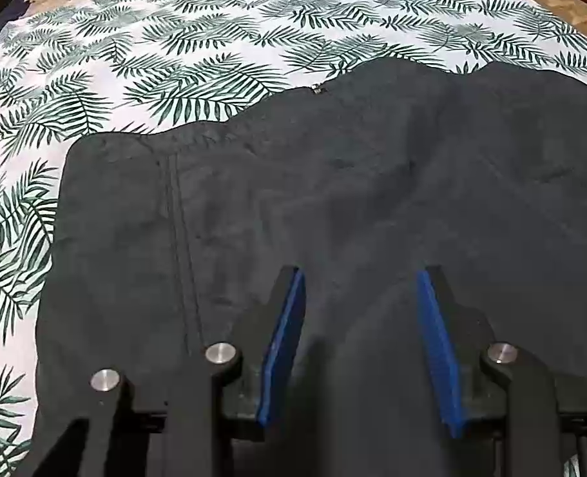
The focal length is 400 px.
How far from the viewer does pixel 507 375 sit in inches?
2.74

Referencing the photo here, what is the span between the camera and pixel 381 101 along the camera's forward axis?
12.32 inches

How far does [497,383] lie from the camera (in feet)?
0.235

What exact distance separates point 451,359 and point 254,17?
650mm

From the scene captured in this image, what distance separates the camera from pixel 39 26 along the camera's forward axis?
0.697 meters

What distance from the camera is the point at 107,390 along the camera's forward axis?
0.075 metres

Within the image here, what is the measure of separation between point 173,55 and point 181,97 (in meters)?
0.142

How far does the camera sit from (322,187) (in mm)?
241

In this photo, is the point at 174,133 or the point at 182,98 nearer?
the point at 174,133

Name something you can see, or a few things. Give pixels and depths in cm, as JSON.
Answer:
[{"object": "dark jacket", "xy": [368, 185], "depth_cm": 24.1}, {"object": "bed", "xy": [212, 37], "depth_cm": 53.9}]

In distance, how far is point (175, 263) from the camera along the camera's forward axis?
20.6 centimetres

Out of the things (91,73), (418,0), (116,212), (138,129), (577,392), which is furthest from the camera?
(418,0)

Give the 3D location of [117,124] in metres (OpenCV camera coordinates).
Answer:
(-0.194, -0.114, 0.386)

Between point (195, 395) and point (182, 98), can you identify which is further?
point (182, 98)

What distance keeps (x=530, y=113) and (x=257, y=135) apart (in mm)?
229

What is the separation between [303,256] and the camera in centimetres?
20.6

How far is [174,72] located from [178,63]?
1.15 inches

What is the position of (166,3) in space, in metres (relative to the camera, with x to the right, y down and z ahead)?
(-0.292, -0.476, 0.705)
